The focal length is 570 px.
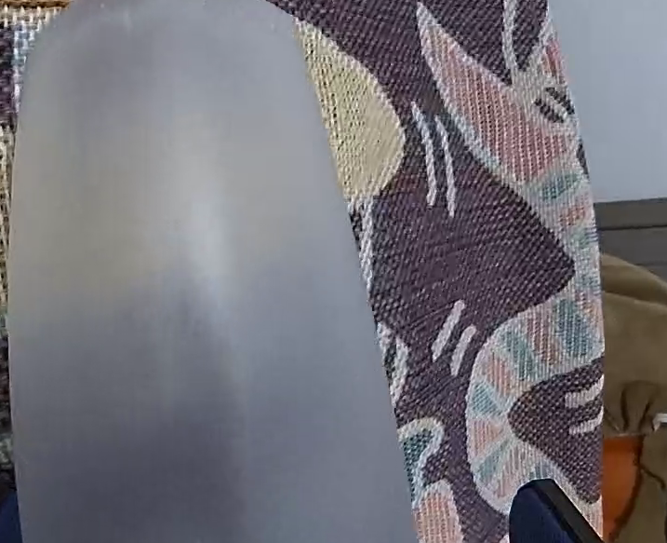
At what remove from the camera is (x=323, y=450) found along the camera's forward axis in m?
0.079

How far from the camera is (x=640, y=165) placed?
4.299ft

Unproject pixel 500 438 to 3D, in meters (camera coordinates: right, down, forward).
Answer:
(0.086, 0.082, 0.273)

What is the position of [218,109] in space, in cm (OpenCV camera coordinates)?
(-1.7, -2.5, 8.5)

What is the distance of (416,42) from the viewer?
230 mm

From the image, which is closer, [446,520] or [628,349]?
[446,520]

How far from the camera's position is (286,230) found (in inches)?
3.42

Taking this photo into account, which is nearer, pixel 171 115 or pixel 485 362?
pixel 171 115

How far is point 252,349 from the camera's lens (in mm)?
78

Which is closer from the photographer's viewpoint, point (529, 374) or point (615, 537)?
point (529, 374)

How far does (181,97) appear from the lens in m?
0.083

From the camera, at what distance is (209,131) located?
8.3 centimetres

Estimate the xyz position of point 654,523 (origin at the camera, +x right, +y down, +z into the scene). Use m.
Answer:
(0.533, 0.388, 0.758)

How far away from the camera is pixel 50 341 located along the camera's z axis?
0.075 meters

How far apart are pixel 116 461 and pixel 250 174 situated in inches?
1.81

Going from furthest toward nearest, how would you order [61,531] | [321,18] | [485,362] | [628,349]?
[628,349], [485,362], [321,18], [61,531]

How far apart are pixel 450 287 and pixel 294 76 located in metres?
0.156

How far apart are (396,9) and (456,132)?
6.0cm

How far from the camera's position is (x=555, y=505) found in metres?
0.096

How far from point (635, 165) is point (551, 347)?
1284mm

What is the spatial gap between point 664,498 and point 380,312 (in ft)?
2.784

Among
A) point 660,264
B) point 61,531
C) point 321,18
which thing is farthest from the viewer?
point 660,264
